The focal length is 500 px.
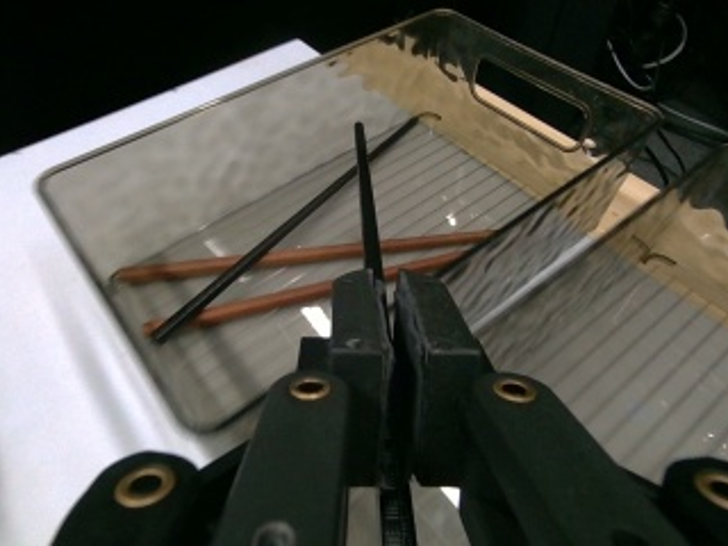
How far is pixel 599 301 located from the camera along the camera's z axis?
268 millimetres

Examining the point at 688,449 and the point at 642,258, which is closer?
the point at 688,449

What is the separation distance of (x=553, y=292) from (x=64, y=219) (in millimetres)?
224

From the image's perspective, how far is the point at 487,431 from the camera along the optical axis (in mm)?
66

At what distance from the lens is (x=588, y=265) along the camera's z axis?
8.18 inches

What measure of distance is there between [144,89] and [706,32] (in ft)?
4.67

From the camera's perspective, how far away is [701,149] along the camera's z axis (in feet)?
4.52

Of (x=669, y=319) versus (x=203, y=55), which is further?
(x=203, y=55)

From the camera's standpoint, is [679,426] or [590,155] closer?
[679,426]

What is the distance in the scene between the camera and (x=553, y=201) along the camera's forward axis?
0.690 feet

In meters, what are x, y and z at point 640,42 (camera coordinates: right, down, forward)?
(0.688, -0.578, 1.274)

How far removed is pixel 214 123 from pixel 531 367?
0.669 ft

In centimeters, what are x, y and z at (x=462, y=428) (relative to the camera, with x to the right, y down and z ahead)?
(1.5, 2.3, 7.5)

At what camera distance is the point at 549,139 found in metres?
0.31

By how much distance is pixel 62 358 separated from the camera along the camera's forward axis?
24.1 centimetres

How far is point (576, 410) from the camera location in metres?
0.23

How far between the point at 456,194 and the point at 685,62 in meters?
1.39
